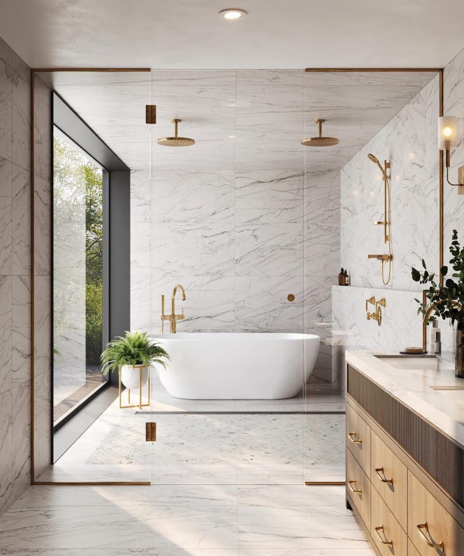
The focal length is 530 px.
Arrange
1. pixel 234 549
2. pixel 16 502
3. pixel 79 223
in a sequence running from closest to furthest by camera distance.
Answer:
pixel 234 549 < pixel 16 502 < pixel 79 223

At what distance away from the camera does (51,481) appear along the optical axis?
3496 mm

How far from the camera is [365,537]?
8.96 feet

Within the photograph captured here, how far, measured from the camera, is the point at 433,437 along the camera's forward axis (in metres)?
1.74

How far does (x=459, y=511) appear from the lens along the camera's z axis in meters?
1.55

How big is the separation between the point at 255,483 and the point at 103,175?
2.36 m

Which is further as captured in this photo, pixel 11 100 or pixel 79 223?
pixel 79 223

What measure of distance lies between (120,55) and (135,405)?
2218 mm

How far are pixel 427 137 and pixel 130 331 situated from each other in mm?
2295

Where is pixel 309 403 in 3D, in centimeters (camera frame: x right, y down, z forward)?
(51, 82, 350)

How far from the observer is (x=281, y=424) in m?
3.52

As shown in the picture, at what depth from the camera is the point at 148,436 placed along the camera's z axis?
11.5 ft

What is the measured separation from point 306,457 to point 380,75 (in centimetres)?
254

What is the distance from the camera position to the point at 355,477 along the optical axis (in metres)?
2.82

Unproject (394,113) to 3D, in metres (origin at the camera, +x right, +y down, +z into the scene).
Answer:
(1.06, -1.07, 3.46)

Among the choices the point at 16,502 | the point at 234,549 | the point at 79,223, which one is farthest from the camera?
the point at 79,223

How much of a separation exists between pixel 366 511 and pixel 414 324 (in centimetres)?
122

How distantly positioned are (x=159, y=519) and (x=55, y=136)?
285cm

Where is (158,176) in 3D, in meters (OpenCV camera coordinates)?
(-0.48, -0.65, 3.44)

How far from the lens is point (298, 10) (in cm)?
259

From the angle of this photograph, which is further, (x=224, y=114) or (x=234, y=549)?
(x=224, y=114)

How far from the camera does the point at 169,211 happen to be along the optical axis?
3457 mm

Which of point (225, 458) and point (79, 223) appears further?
point (79, 223)
